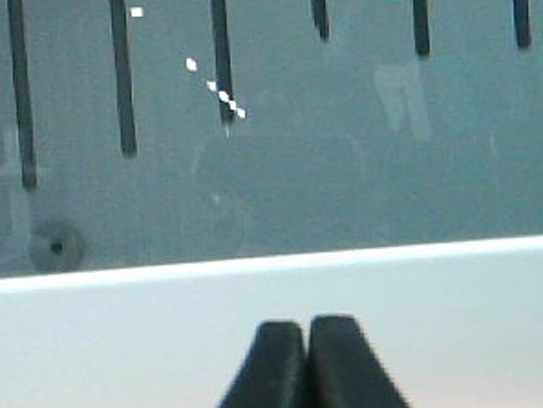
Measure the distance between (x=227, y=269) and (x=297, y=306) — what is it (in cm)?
1.9

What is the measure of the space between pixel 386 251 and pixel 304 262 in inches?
0.80

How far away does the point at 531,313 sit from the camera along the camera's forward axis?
21.6 centimetres

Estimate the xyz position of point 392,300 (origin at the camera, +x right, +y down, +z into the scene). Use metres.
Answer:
(0.029, 0.024, 0.219)

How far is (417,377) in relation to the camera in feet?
0.717

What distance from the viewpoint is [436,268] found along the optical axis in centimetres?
21.7

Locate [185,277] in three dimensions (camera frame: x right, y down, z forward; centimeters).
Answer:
(-2.1, 1.8, 22.0)

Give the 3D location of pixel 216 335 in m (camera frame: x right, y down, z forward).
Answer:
(-0.013, 0.032, 0.221)

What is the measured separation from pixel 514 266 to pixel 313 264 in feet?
0.158

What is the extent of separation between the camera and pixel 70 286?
0.221 m

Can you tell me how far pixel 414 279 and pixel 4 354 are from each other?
0.329 feet

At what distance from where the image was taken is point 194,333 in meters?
0.220

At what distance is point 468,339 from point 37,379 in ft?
0.341

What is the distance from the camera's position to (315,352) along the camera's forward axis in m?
0.107

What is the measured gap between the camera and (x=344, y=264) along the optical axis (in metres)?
0.220

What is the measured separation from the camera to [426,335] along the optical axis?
218 mm

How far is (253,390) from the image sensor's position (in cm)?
9.8
